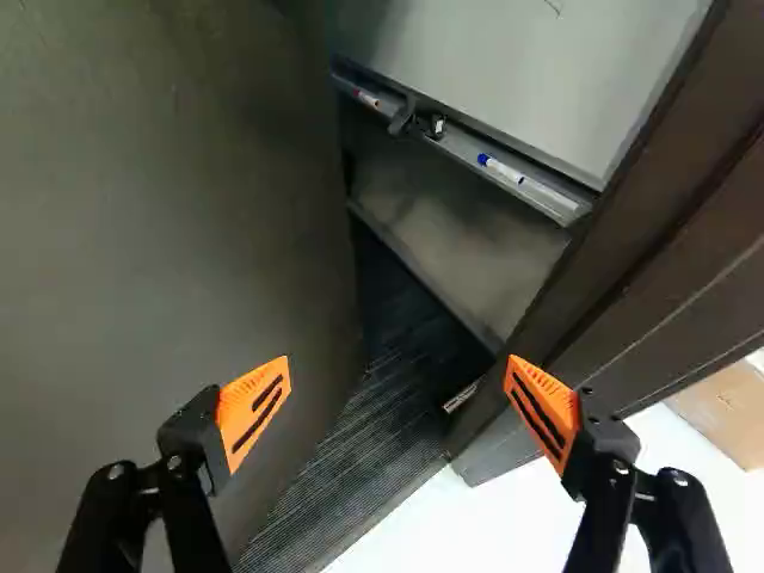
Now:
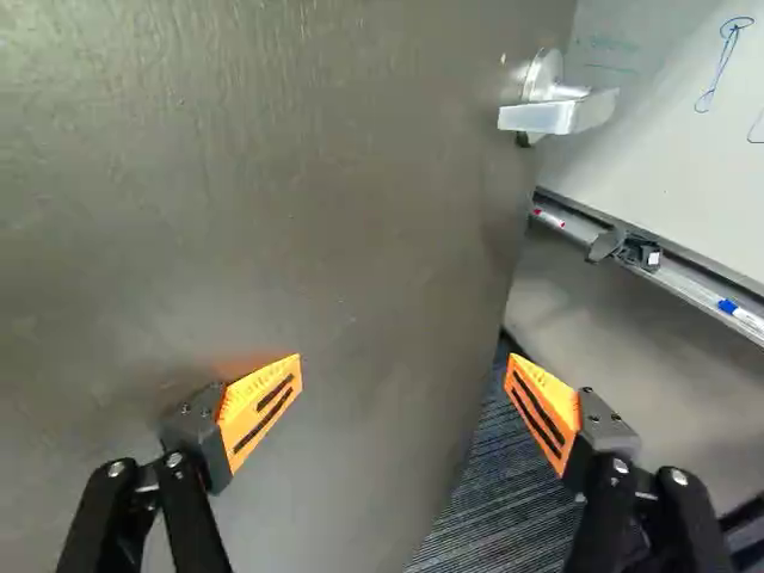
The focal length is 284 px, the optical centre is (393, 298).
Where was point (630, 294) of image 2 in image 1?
[448, 171]
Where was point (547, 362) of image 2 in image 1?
[410, 254]
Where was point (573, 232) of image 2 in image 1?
[383, 109]
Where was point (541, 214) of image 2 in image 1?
[360, 95]
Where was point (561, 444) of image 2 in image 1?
on the gripper
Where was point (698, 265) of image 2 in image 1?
[468, 126]
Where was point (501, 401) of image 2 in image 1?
[370, 293]
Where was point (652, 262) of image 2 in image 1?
[438, 129]
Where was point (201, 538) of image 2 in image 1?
on the gripper
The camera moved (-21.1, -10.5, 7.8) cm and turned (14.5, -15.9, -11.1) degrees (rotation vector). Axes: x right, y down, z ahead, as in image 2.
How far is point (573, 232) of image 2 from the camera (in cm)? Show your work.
Match in image 1: (383, 109)
Lens distortion: small
Without the rotation = (383, 109) rotated by (-14.5, 15.9, 11.1) degrees = (487, 202)
Disparity in x = 487 - 573 = -86 px
Pixels from centre = 487 - 393 = 94 px
Depth = (focal length * move right - pixels from centre * move ahead) / disparity = (284 * (-21.1) - 94 * 7.8) / (-86) = (-5992.4 - 733.2) / (-86) = -6725.6 / (-86) = 78.2 cm
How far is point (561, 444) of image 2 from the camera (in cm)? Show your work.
Match in image 1: it moves with the camera, so can't triangulate
Depth: about 12.2 cm
